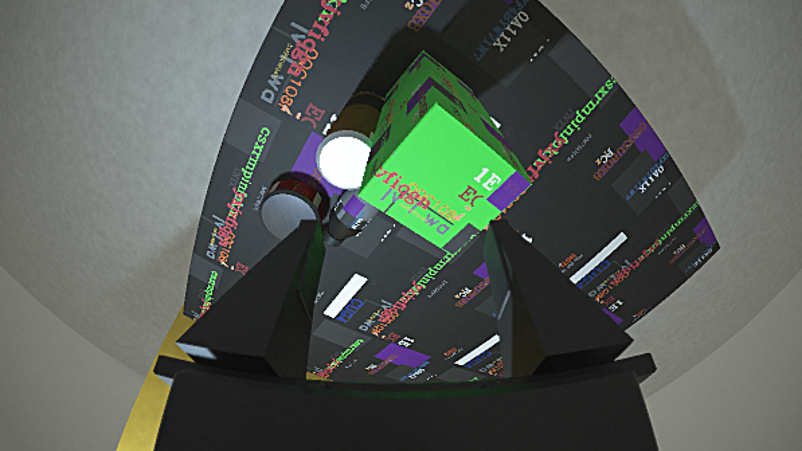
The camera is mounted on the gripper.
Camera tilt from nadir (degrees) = 37
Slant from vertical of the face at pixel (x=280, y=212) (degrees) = 90
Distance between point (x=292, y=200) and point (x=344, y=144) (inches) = 7.0
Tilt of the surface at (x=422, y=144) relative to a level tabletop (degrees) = 0
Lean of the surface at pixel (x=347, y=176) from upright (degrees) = 90
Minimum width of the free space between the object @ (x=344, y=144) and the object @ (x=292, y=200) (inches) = 3.8
